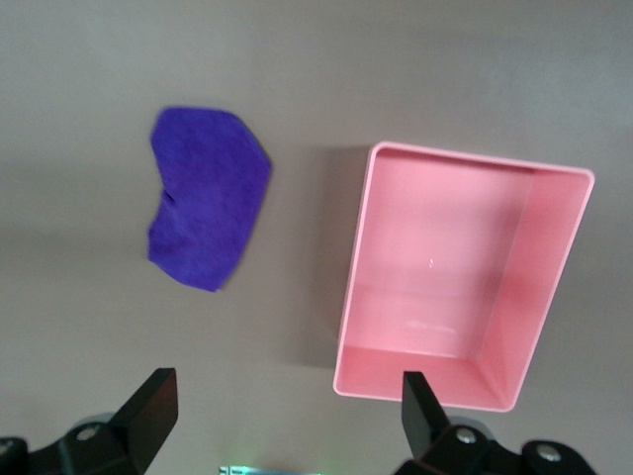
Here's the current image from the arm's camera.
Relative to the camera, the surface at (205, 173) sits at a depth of 0.503 m.
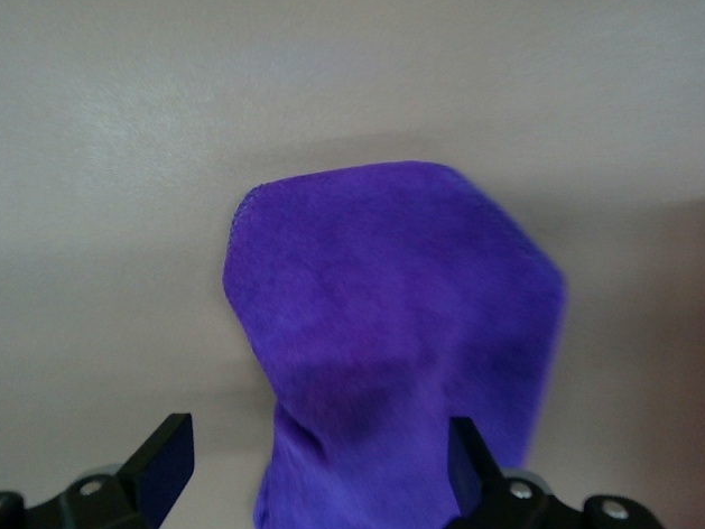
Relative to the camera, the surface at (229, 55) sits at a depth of 0.183 m.
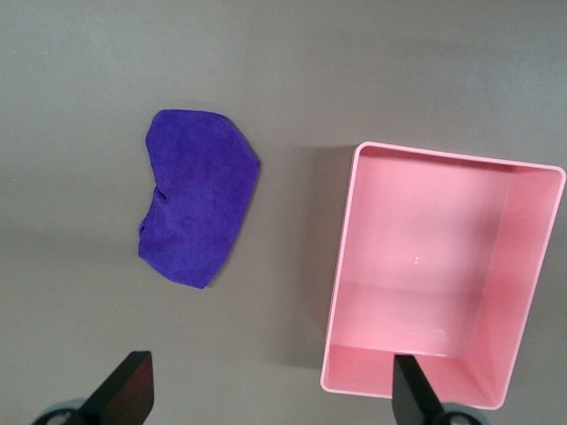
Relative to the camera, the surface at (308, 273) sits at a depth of 0.593 m.
